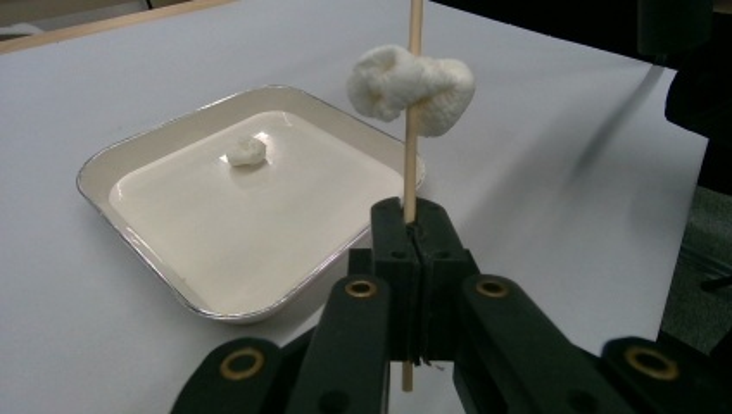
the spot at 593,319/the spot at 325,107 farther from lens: spot at 325,107
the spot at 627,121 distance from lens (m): 0.31
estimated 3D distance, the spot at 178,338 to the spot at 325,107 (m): 0.17
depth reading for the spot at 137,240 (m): 0.18
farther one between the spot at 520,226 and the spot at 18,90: spot at 18,90
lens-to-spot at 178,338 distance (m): 0.15
